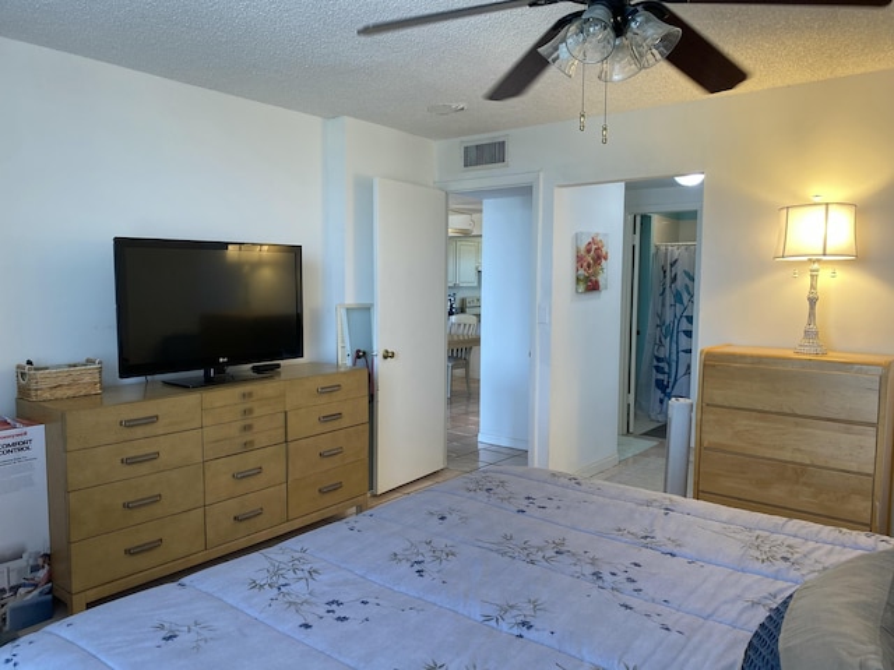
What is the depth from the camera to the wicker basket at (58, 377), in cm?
270.3
